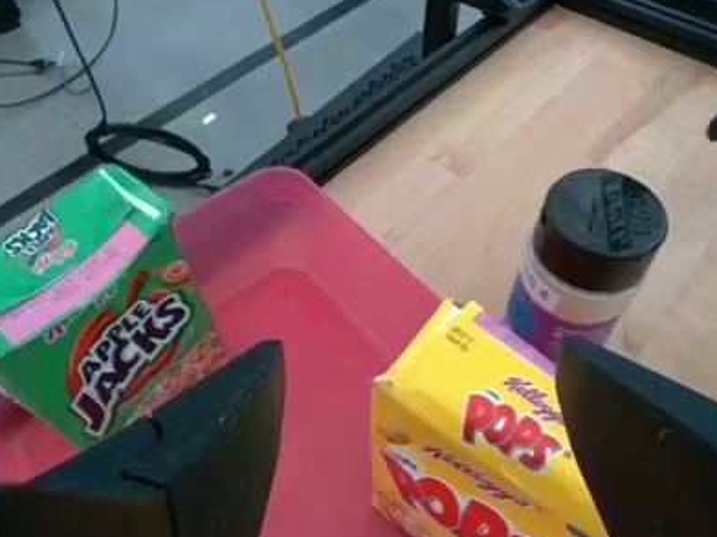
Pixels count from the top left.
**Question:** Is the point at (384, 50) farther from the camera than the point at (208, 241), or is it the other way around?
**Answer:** The point at (384, 50) is further away.

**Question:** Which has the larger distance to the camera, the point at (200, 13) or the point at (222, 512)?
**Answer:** The point at (200, 13) is farther.

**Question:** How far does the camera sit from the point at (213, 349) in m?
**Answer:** Depth: 0.27 meters.

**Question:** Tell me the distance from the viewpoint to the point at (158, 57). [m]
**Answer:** Looks like 1.92 meters.

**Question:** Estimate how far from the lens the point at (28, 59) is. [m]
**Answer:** Maybe 1.93 meters.

